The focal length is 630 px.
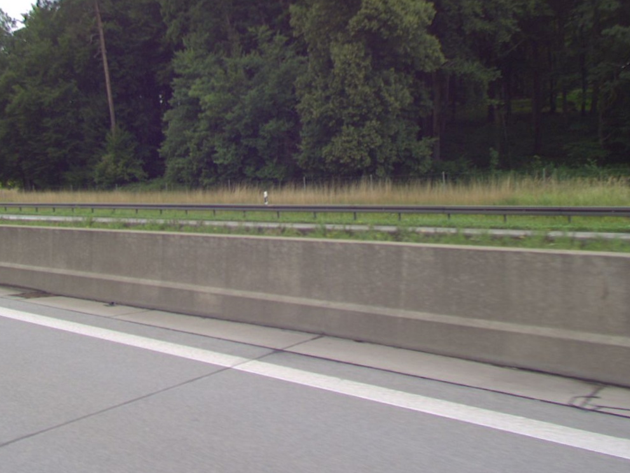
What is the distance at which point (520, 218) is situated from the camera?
26.2 m

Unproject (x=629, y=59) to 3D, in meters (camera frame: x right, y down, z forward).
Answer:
(24.33, -13.58, 52.83)

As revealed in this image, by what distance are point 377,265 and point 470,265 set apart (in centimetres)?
88

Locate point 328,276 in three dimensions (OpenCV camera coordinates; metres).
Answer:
(0.12, 0.39, 6.60)

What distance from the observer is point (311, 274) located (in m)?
6.70

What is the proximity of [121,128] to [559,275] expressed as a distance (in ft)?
243

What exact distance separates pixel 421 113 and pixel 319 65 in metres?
8.34

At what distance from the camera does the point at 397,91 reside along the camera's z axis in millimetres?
40159

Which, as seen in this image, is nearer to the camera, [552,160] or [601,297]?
[601,297]

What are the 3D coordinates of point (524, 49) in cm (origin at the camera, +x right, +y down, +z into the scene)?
(1682, -1478, 5350)

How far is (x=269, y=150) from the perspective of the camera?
148 feet

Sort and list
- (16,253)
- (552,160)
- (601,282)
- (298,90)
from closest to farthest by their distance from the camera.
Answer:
(601,282) < (16,253) < (298,90) < (552,160)

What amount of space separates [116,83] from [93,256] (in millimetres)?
68376

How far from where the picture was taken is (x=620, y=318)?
522 cm

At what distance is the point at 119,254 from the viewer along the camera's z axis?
27.6ft

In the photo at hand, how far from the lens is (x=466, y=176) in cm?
5035

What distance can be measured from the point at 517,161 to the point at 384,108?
20.1 m

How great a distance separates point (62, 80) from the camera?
74.3m

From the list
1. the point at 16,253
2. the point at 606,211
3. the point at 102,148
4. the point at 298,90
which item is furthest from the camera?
the point at 102,148

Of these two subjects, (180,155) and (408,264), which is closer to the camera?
(408,264)

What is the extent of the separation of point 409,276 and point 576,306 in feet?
4.60

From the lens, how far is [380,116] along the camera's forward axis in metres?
39.9

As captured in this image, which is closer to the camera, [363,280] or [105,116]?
[363,280]
